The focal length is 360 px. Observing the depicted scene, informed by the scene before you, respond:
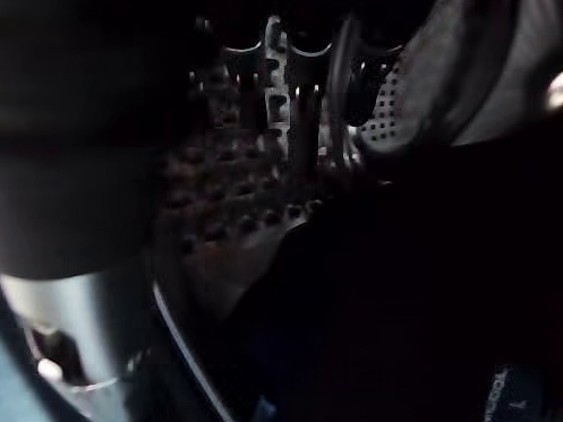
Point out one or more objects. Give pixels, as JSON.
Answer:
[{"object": "perforated drum wall", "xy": [222, 179]}]

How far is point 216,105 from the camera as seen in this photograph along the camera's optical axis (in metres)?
0.119

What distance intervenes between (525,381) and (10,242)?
0.406 feet

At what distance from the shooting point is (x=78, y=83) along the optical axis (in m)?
0.052

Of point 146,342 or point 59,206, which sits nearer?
point 59,206

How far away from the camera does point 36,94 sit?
5.0 cm

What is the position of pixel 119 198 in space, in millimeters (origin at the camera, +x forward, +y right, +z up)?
(64, -30, 2)

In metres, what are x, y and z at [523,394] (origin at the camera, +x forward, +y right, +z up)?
(0.096, 0.063, -0.048)

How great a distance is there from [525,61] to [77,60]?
14.3 cm

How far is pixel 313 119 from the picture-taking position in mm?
114

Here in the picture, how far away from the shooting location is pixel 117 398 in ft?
0.267

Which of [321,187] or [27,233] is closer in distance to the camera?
[27,233]

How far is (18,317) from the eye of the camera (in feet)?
0.225

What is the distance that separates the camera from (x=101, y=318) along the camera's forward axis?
0.233 ft

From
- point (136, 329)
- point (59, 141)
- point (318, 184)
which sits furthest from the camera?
point (318, 184)

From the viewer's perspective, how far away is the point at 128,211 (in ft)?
0.219
